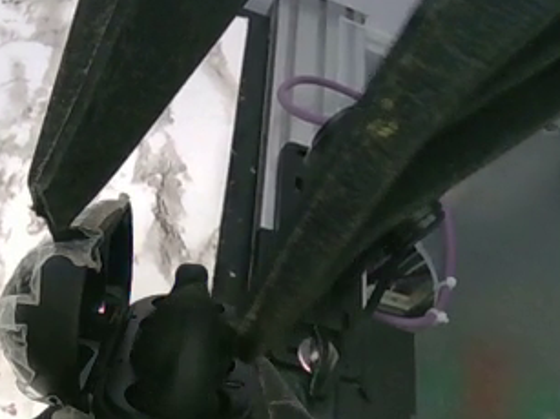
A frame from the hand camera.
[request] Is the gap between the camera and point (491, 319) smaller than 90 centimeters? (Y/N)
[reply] Y
